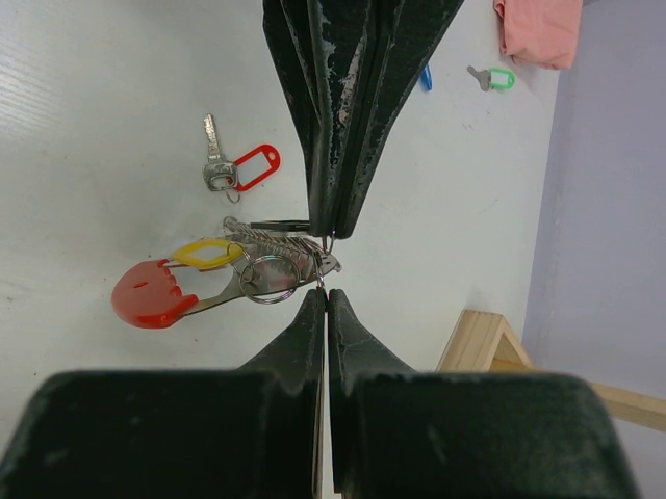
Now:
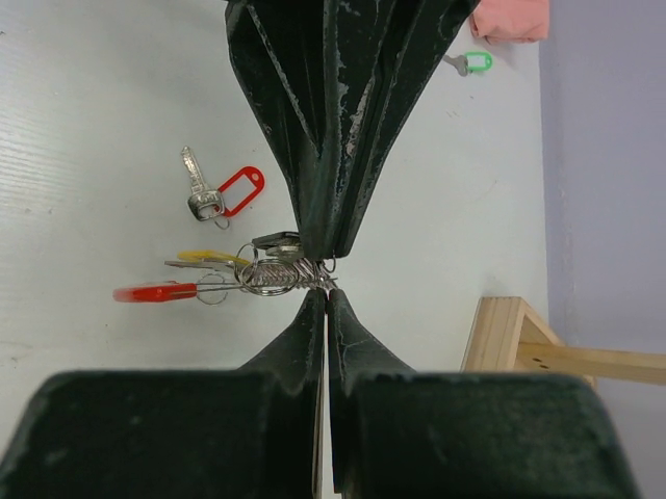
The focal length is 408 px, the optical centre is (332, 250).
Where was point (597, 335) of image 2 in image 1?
[565, 362]
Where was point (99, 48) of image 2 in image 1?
out of view
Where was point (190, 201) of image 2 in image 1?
[206, 169]
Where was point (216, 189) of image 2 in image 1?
[232, 162]
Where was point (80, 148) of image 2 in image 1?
[105, 97]
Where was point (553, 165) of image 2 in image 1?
[552, 193]
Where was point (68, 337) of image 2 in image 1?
[65, 286]
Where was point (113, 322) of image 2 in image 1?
[112, 278]
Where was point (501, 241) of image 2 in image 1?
[491, 258]
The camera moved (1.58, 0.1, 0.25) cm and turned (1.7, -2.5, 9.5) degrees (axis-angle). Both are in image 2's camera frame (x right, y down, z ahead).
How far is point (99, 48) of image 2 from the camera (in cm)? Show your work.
In image 1: out of view, so can't triangulate
Depth ≈ 25.2 cm
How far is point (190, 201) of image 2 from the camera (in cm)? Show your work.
In image 1: (206, 169)
Lens distortion: small
With the camera's turn undone = (206, 169) rotated by (-1.7, 2.5, -9.5) degrees = (215, 202)
Shift in x = 215 - 190 = 25 px
Pixels from centre = 215 - 332 = -117 px
Depth = (focal length × move right - pixels from centre × move ahead) / shift = (408 × 1.58 - (-117) × 0.25) / 25 = (644.64 - (-29.25)) / 25 = 673.89 / 25 = 27.0 cm
